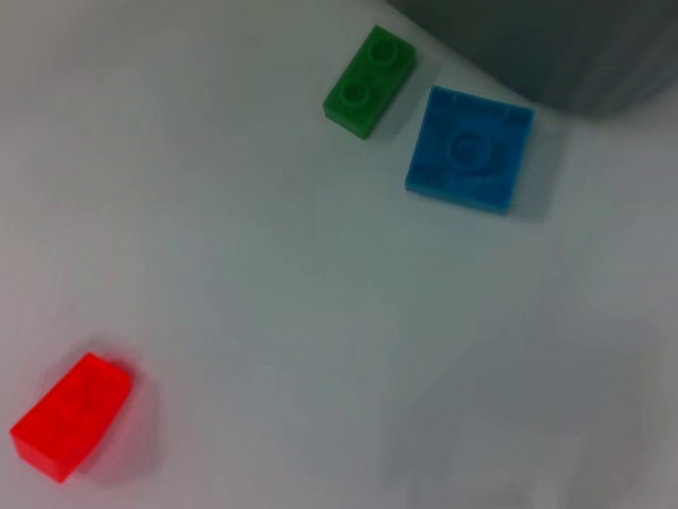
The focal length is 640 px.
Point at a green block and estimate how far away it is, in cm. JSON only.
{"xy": [375, 74], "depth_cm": 20.7}
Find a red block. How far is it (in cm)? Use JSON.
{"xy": [61, 428], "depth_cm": 18.1}
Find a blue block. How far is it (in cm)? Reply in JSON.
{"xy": [469, 148], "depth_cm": 20.2}
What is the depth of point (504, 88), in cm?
21.1
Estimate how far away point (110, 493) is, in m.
0.194
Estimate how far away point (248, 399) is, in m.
0.197
